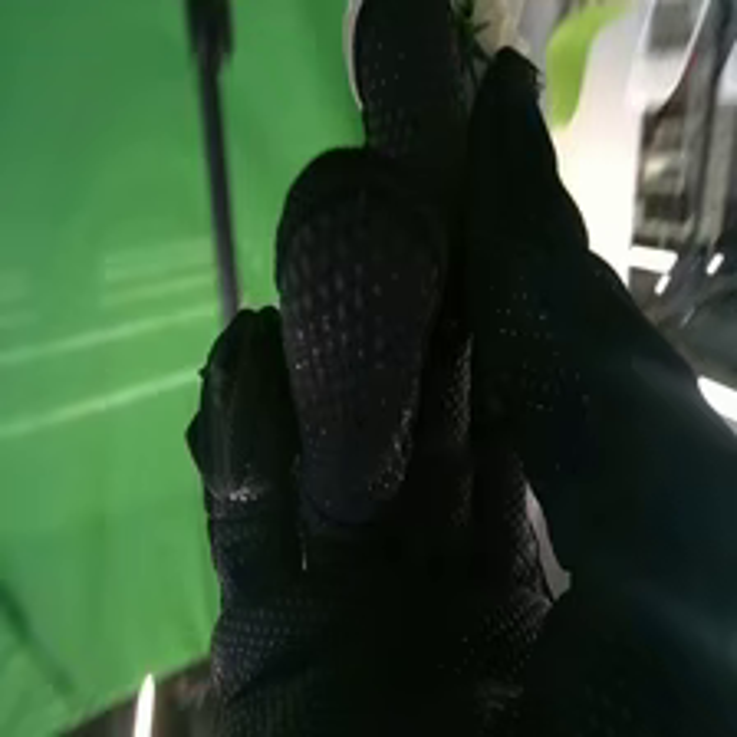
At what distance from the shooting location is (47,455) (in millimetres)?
1000

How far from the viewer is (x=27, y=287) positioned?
0.927 metres

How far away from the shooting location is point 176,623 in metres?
1.228

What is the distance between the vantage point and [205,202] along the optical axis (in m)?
1.079

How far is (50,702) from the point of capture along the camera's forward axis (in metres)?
1.095

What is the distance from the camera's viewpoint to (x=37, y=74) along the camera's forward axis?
874mm

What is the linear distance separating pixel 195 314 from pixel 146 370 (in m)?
0.163

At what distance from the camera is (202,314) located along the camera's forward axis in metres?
1.127

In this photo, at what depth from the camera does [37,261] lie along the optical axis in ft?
3.043

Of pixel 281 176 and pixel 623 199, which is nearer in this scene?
pixel 281 176

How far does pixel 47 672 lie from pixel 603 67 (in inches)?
131.96

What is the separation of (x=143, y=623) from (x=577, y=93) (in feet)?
10.165

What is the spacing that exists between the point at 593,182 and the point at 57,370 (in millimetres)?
3112

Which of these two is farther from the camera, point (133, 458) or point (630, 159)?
point (630, 159)

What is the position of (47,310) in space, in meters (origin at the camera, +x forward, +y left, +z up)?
(0.952, 0.839, 0.080)

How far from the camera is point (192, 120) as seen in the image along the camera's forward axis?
1.026m

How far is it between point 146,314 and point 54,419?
27.6 centimetres

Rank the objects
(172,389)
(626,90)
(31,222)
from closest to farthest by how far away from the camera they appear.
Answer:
1. (31,222)
2. (172,389)
3. (626,90)

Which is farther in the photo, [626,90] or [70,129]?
[626,90]

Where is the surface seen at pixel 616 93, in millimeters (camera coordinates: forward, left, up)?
(2507, -1665, 1043)

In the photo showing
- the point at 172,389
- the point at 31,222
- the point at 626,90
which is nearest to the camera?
the point at 31,222

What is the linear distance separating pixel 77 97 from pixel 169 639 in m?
0.942

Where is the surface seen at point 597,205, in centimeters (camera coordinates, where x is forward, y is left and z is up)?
(273.0, -166.3, 66.8)
